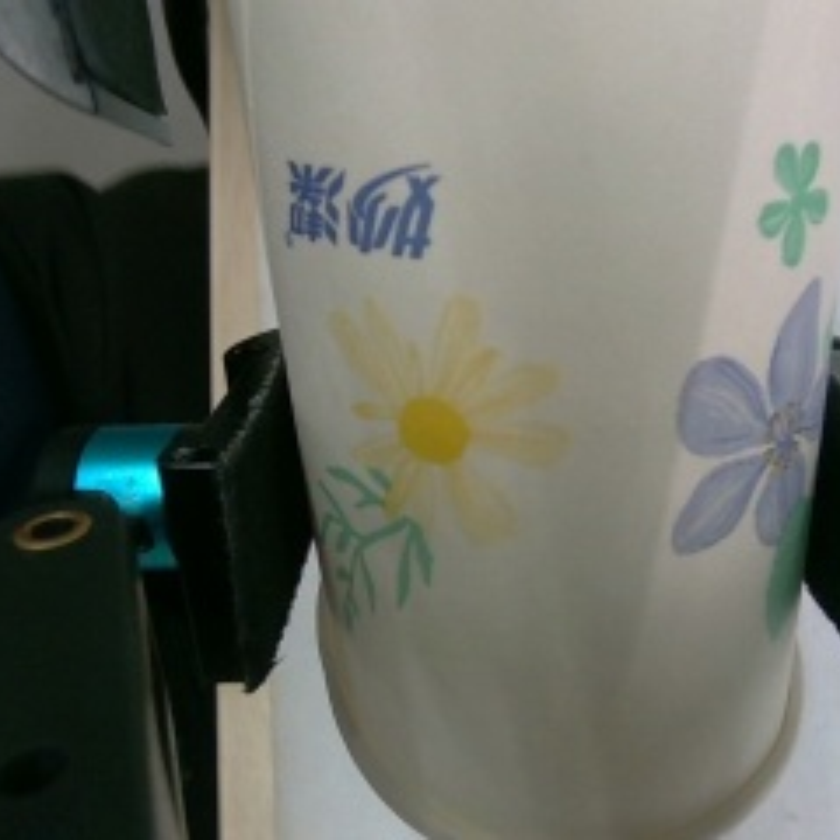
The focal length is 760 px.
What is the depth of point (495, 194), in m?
0.062
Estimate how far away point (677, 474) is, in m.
0.072
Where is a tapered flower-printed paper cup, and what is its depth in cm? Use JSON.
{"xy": [554, 166], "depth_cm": 6.1}
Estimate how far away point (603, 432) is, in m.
0.070
